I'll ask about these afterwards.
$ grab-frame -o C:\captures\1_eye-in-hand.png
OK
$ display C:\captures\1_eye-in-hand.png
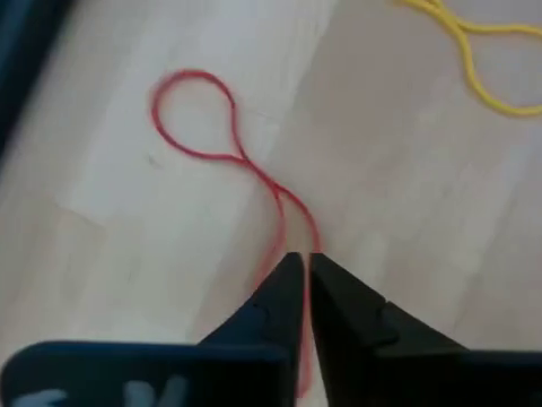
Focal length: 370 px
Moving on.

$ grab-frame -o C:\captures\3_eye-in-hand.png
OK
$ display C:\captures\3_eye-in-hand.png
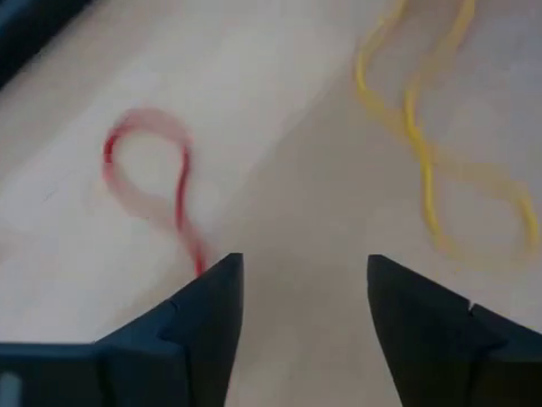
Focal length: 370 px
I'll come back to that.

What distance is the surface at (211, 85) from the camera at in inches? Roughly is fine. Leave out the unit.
6

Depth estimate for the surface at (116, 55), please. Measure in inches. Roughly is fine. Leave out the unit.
6

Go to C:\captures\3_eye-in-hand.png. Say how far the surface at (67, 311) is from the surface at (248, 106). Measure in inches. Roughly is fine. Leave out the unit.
4

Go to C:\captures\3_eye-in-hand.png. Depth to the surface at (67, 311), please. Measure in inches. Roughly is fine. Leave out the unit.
5

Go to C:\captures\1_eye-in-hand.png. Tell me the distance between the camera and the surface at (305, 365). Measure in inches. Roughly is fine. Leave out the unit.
5

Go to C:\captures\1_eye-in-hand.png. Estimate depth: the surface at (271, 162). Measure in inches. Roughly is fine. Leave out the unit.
5

